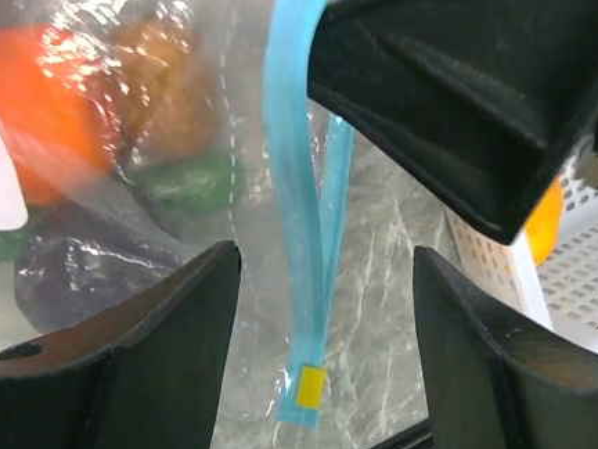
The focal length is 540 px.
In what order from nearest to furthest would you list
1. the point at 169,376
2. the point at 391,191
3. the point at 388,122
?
the point at 169,376, the point at 388,122, the point at 391,191

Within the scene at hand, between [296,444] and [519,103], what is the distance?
0.903 ft

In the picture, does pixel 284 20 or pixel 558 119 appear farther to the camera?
pixel 284 20

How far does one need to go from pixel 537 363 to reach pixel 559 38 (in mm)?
66

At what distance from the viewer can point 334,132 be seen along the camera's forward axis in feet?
0.961

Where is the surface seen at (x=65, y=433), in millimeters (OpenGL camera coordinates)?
(-26, -23, -64)

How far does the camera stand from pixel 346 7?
0.395 feet

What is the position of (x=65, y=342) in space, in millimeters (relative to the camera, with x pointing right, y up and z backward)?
(-34, -17, -83)

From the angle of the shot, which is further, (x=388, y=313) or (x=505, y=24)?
(x=388, y=313)

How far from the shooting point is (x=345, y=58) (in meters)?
0.128

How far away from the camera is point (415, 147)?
12.7 cm

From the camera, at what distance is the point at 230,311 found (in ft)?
0.466

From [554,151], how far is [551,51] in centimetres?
2.1

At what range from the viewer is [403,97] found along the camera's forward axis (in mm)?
125

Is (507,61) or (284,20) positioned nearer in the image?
(507,61)

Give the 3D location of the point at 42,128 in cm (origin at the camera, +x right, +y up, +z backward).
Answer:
(-9.6, 3.7, -21.0)

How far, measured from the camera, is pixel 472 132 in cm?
12.0

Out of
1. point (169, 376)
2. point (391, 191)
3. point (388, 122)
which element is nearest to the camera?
point (169, 376)

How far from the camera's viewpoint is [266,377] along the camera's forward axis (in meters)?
0.323

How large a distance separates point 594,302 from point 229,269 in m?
0.270

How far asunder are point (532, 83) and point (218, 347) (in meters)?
0.091

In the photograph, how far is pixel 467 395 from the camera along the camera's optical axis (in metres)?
0.083
